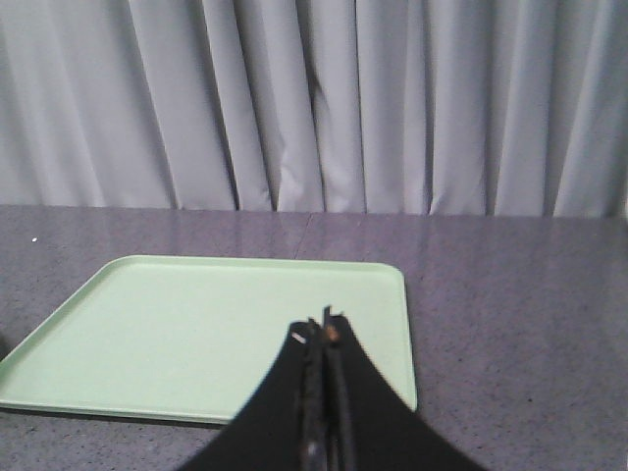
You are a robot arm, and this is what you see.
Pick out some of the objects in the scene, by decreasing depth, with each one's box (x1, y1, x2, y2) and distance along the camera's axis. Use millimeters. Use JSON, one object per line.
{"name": "gray curtain", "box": [0, 0, 628, 217], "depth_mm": 692}
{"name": "light green tray", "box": [0, 256, 416, 423], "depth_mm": 486}

